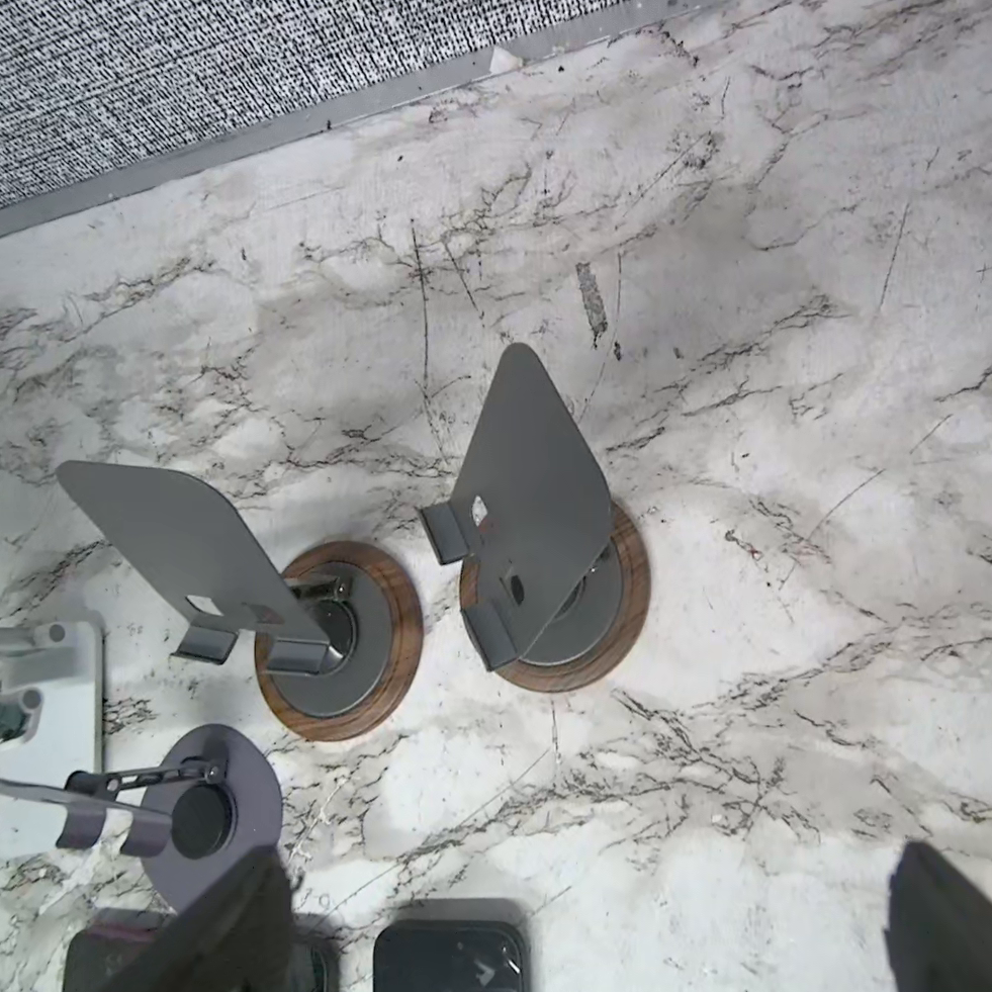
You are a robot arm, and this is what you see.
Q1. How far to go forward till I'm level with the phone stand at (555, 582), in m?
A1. 0.13

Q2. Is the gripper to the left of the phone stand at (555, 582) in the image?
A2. no

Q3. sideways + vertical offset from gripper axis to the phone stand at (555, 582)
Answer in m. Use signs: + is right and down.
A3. (-0.01, 0.03)

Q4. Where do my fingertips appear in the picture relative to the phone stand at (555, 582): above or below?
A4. below

